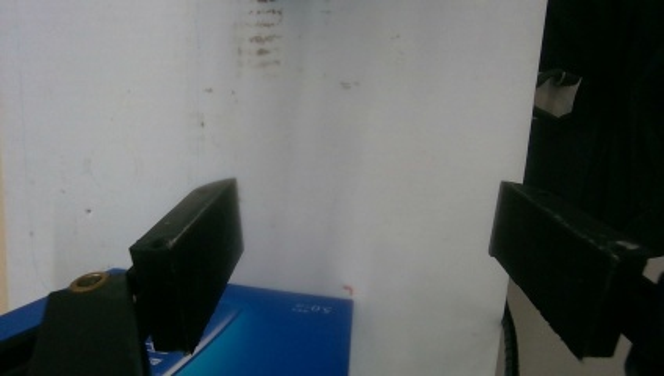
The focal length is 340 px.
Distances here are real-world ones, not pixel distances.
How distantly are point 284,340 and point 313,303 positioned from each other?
64mm

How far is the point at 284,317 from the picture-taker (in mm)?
282

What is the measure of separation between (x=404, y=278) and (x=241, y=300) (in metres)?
0.151

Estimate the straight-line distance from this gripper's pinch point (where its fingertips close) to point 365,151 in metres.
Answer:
0.199

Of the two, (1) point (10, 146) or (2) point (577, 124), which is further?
(2) point (577, 124)

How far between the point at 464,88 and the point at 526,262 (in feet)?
0.788

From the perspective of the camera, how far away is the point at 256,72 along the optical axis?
1.007 feet

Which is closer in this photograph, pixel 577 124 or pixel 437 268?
pixel 437 268

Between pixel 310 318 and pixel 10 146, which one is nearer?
pixel 310 318

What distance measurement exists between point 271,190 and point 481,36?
0.747 feet

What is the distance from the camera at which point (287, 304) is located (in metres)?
0.304

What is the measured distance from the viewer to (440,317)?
0.320 metres

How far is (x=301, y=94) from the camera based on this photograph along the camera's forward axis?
1.003ft

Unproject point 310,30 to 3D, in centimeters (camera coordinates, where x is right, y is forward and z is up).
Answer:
(-1.9, 29.9, 13.9)

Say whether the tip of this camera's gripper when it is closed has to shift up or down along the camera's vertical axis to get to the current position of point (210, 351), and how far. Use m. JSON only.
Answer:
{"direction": "down", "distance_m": 0.105}

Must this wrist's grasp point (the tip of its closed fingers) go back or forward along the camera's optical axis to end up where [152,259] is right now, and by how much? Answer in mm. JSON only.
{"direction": "back", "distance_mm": 46}

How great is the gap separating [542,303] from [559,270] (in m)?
0.011

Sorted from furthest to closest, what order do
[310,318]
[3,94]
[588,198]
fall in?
[588,198] → [3,94] → [310,318]

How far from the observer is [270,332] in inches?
10.19

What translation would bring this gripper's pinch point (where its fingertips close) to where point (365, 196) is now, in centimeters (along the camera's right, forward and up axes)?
(2.1, 19.8, 0.0)

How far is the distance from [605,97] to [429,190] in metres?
0.287

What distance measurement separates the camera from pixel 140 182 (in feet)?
1.081

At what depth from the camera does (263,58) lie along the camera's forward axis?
0.305 m

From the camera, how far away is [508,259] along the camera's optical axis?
0.096m

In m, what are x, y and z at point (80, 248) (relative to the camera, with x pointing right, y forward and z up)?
(-0.257, 0.344, -0.061)

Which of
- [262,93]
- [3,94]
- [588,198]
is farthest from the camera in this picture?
[588,198]

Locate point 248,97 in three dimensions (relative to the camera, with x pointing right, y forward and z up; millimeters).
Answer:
(-77, 310, 83)
